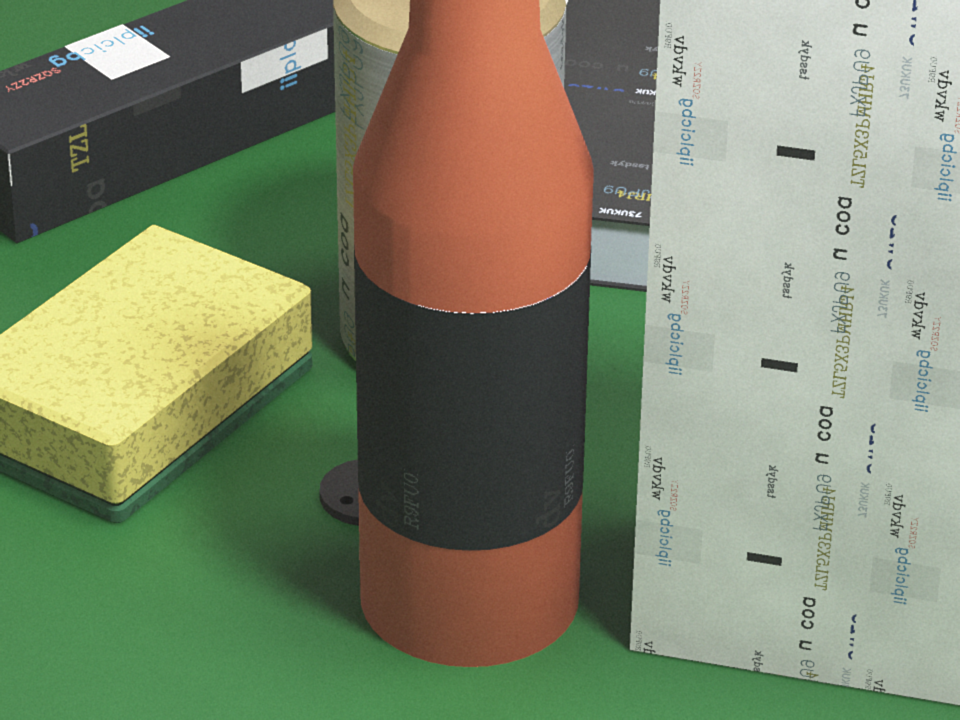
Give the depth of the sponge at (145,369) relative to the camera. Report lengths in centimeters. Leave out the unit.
91.0

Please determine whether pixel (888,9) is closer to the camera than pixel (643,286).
Yes.

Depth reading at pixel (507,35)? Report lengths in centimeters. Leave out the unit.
75.9

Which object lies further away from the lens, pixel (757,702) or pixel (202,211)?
pixel (202,211)

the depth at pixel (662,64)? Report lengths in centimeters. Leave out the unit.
75.2

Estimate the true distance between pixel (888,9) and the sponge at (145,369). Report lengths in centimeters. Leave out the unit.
27.4

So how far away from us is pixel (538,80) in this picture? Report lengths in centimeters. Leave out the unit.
77.0

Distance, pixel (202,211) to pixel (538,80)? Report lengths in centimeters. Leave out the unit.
28.3

